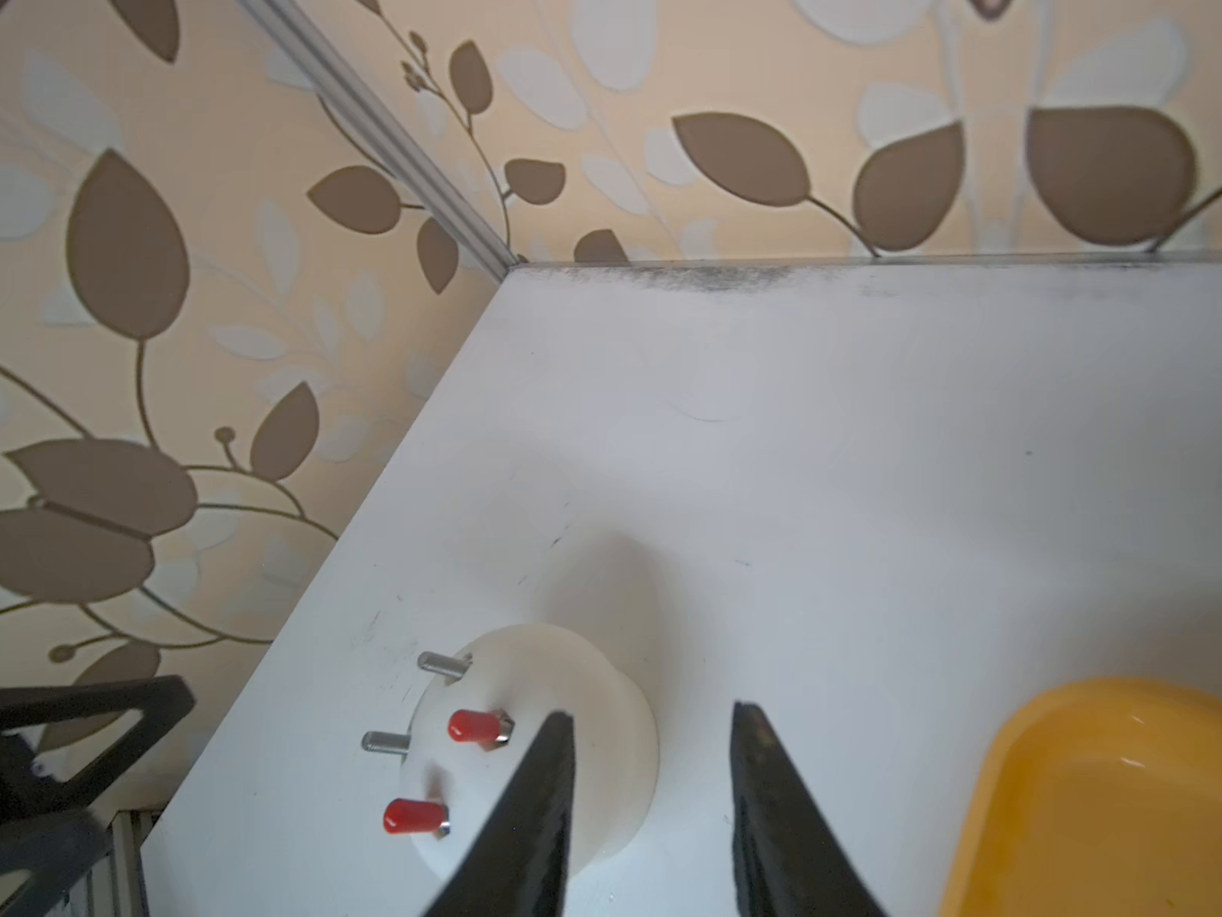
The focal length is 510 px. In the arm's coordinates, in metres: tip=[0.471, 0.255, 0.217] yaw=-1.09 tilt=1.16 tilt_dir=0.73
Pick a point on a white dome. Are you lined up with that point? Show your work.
White dome: pixel (612, 756)
Going straight down, the gripper lands at: (862, 810)
Offset right in the picture ≈ -0.103 m
Offset up in the picture ≈ 0.020 m
Picture right, in the arm's axes = (cos(yaw), sin(yaw)) = (cos(-1.09), sin(-1.09)) = (0.462, -0.887)
Picture up, in the arm's axes = (-sin(yaw), cos(yaw)) = (0.887, 0.462)
Move = offset right × picture right + offset up × picture up = -0.103 × (0.462, -0.887) + 0.020 × (0.887, 0.462) = (-0.030, 0.101) m
Goal = tip + move = (0.471, 0.255) + (-0.030, 0.101) = (0.441, 0.356) m
Length of the move = √((-0.030)² + 0.101²) = 0.105 m
Lined up (within 0.02 m)? 0.105 ≥ 0.02, so no
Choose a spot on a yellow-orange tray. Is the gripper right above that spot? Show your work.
Yellow-orange tray: pixel (1087, 761)
Going straight down, the gripper lands at: (862, 810)
Offset right in the picture ≈ 0.092 m
Offset up in the picture ≈ 0.014 m
Picture right, in the arm's axes = (cos(yaw), sin(yaw)) = (cos(-1.09), sin(-1.09)) = (0.462, -0.887)
Picture up, in the arm's axes = (-sin(yaw), cos(yaw)) = (0.887, 0.462)
Move = offset right × picture right + offset up × picture up = 0.092 × (0.462, -0.887) + 0.014 × (0.887, 0.462) = (0.055, -0.075) m
Goal = tip + move = (0.471, 0.255) + (0.055, -0.075) = (0.526, 0.180) m
Length of the move = √(0.055² + (-0.075)²) = 0.093 m
Lined up (within 0.02 m)? 0.093 ≥ 0.02, so no
